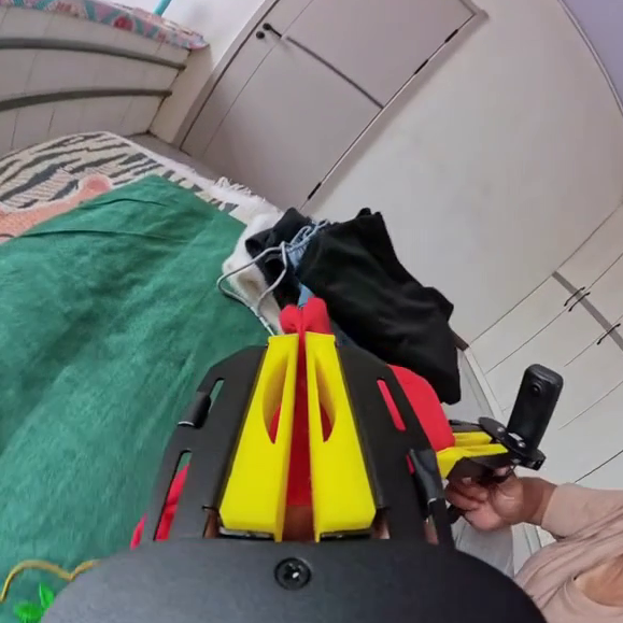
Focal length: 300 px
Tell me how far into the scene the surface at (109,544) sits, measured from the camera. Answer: approximately 215 millimeters
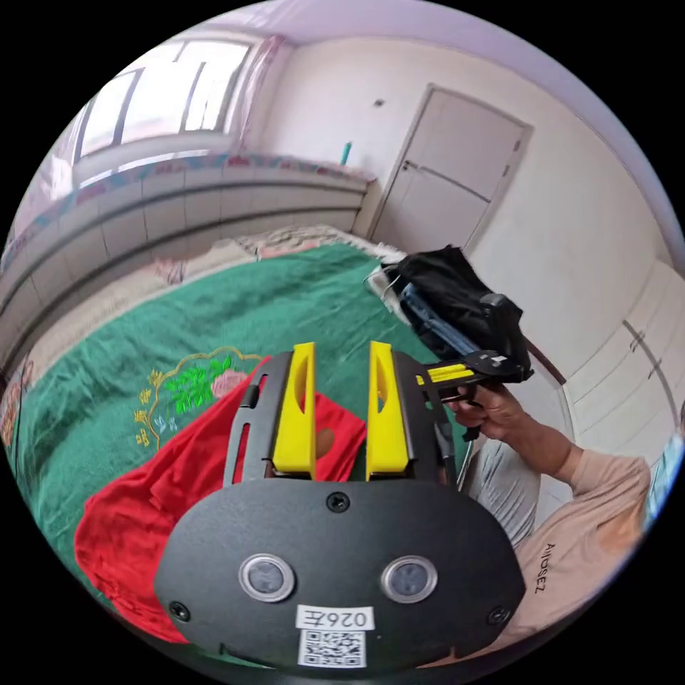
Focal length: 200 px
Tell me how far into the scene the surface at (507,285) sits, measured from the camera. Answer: approximately 2040 millimeters
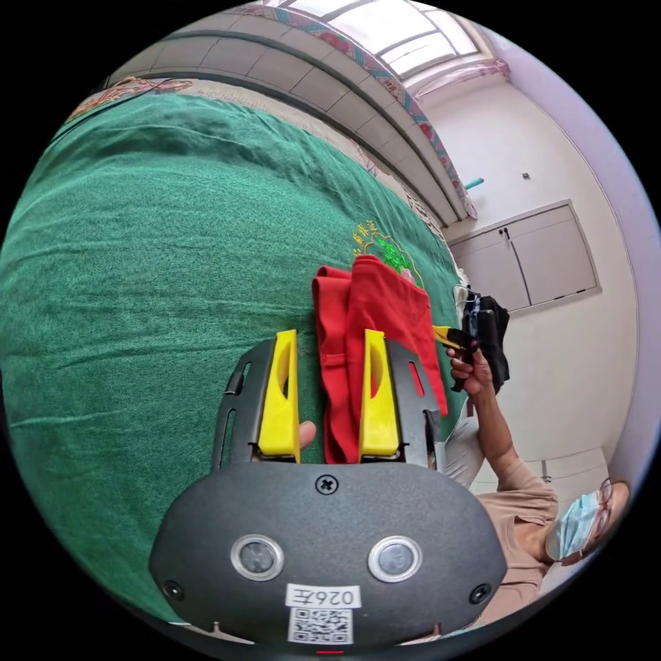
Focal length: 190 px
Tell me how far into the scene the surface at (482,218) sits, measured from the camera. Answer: approximately 2066 millimeters
